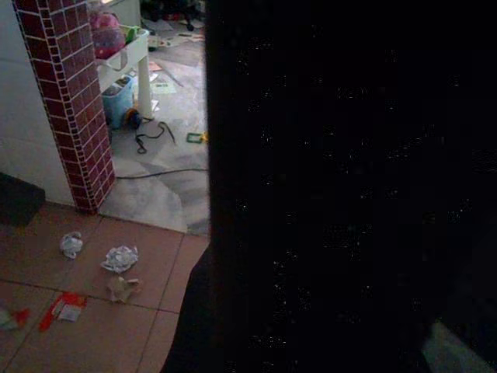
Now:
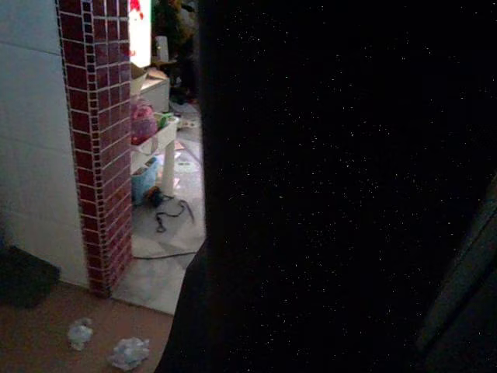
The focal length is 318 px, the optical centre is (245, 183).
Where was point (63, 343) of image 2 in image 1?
[56, 253]
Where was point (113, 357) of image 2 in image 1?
[106, 263]
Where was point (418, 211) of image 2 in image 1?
out of view
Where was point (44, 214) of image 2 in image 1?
[15, 133]
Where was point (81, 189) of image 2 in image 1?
[48, 104]
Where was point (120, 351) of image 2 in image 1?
[112, 257]
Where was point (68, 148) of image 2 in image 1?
[25, 58]
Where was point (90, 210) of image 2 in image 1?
[62, 126]
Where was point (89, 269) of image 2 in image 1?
[72, 187]
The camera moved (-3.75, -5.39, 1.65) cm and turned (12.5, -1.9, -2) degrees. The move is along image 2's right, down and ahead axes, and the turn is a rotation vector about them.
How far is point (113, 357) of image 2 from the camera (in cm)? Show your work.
Match in image 1: (106, 263)
Lens distortion: small
Without the rotation = (106, 263) rotated by (-12.5, 1.9, 2) degrees = (104, 335)
Parallax in y = 335 - 357 = -22 px
Pixels from centre = 335 - 183 = 152 px
Depth = (focal length * move down - pixels from centre * move ahead) / parallax = (318 * (-5.39) - 152 * 1.65) / (-22) = (-1714.02 - 250.8) / (-22) = -1964.82 / (-22) = 89.3 cm
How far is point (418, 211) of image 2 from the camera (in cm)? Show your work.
Match in image 1: out of view, so can't triangulate
Depth ~ 5.7 cm
